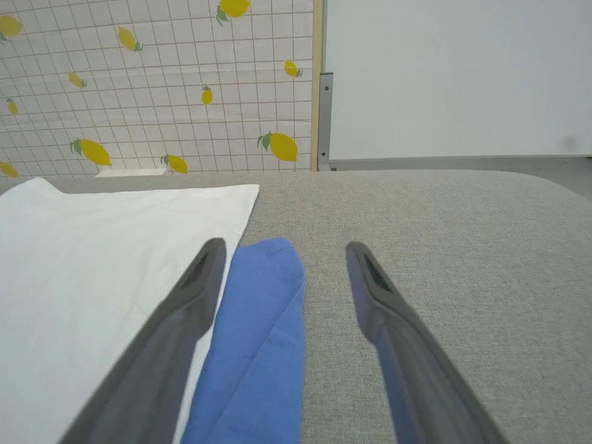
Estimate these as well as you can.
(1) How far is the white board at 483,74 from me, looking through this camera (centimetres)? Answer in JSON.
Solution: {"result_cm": 97.0}
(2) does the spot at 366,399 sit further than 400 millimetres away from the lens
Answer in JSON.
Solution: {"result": false}
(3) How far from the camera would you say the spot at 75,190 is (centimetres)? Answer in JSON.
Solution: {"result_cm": 38.2}
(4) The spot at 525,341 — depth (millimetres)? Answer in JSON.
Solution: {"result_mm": 207}
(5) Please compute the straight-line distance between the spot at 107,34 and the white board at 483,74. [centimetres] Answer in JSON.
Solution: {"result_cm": 108.9}
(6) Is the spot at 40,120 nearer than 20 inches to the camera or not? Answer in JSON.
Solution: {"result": false}
